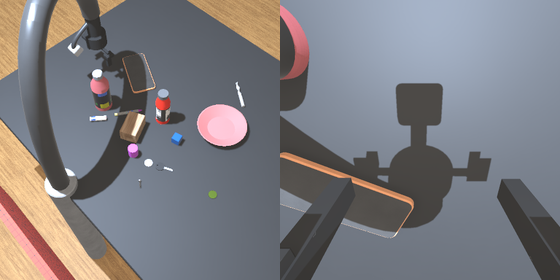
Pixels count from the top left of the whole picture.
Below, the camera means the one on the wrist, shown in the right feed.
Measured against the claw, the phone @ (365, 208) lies left.
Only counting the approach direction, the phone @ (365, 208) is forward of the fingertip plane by 2.2 inches.
